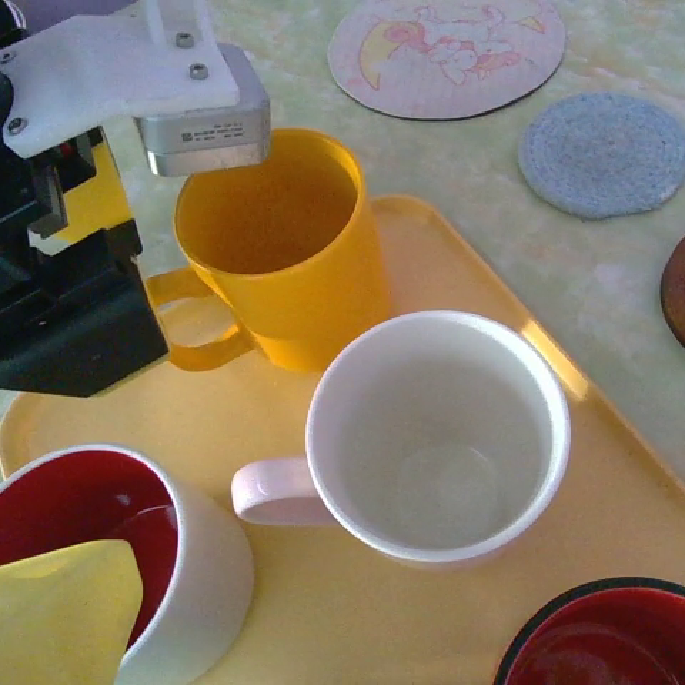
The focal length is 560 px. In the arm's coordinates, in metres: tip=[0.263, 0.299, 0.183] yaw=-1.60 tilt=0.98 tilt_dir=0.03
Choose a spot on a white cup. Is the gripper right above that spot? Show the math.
White cup: pixel (438, 434)
Spot straight below the gripper: (449, 629)
Error right in the image ≈ 0.000 m
Error up in the image ≈ 0.079 m
Image right, in the arm's axes = (cos(yaw), sin(yaw)) = (cos(-1.60), sin(-1.60)) = (-0.029, -1.000)
Image up, in the arm's axes = (-sin(yaw), cos(yaw)) = (1.000, -0.029)
Move = error right * image right + error up * image up = 0.000 * (-0.029, -1.000) + 0.079 * (1.000, -0.029) = (0.079, -0.002) m
Goal = tip + move = (0.263, 0.299) + (0.079, -0.002) = (0.342, 0.297) m
Length of the move = sqrt(0.079^2 + (-0.002)^2) = 0.079 m
Lined up (within 0.02 m)? 0.079 >= 0.02, so no
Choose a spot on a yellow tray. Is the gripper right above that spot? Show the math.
Yellow tray: pixel (340, 614)
Spot straight below the gripper: (449, 629)
Error right in the image ≈ -0.047 m
Error up in the image ≈ 0.007 m
Image right, in the arm's axes = (cos(yaw), sin(yaw)) = (cos(-1.60), sin(-1.60)) = (-0.029, -1.000)
Image up, in the arm's axes = (-sin(yaw), cos(yaw)) = (1.000, -0.029)
Move = error right * image right + error up * image up = -0.047 * (-0.029, -1.000) + 0.007 * (1.000, -0.029) = (0.008, 0.047) m
Goal = tip + move = (0.263, 0.299) + (0.008, 0.047) = (0.271, 0.346) m
Length of the move = sqrt(0.008^2 + 0.047^2) = 0.048 m
Lined up (within 0.02 m)? 0.048 >= 0.02, so no
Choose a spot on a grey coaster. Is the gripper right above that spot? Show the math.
Grey coaster: pixel (604, 156)
Spot straight below the gripper: (449, 629)
Error right in the image ≈ 0.111 m
Error up in the image ≈ 0.262 m
Image right, in the arm's axes = (cos(yaw), sin(yaw)) = (cos(-1.60), sin(-1.60)) = (-0.029, -1.000)
Image up, in the arm's axes = (-sin(yaw), cos(yaw)) = (1.000, -0.029)
Move = error right * image right + error up * image up = 0.111 * (-0.029, -1.000) + 0.262 * (1.000, -0.029) = (0.259, -0.119) m
Goal = tip + move = (0.263, 0.299) + (0.259, -0.119) = (0.522, 0.180) m
Length of the move = sqrt(0.259^2 + (-0.119)^2) = 0.285 m
Lined up (within 0.02 m)? 0.285 >= 0.02, so no
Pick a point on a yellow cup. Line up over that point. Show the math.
Yellow cup: pixel (277, 234)
Spot straight below the gripper: (449, 629)
Error right in the image ≈ -0.078 m
Error up in the image ≈ 0.181 m
Image right, in the arm's axes = (cos(yaw), sin(yaw)) = (cos(-1.60), sin(-1.60)) = (-0.029, -1.000)
Image up, in the arm's axes = (-sin(yaw), cos(yaw)) = (1.000, -0.029)
Move = error right * image right + error up * image up = -0.078 * (-0.029, -1.000) + 0.181 * (1.000, -0.029) = (0.183, 0.073) m
Goal = tip + move = (0.263, 0.299) + (0.183, 0.073) = (0.446, 0.372) m
Length of the move = sqrt(0.183^2 + 0.073^2) = 0.197 m
Lined up to begin with (within 0.02 m)? 0.197 >= 0.02, so no
